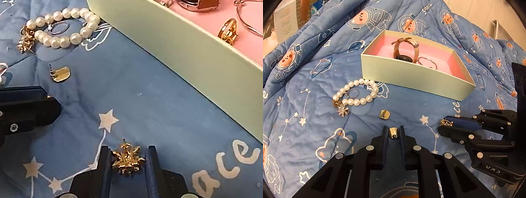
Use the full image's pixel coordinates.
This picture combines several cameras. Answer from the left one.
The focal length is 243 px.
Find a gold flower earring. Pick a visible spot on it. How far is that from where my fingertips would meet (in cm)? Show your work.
Where the fingertips would meet: pixel (128, 156), depth ≈ 12.9 cm
Gold flower earring: pixel (127, 159), depth ≈ 12.1 cm
Ahead = object depth − fingertip depth = 12.1 − 12.9 = -0.8 cm
Right of the fingertips ≈ -0.1 cm
Down from the fingertips ≈ -0.1 cm
Total distance = √(ahead² + right² + down²) = √((-0.8)² + (-0.1)² + (-0.1)²) = 0.8 cm
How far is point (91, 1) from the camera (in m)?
0.20
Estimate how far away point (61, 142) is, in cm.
14.2
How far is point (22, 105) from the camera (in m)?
0.14
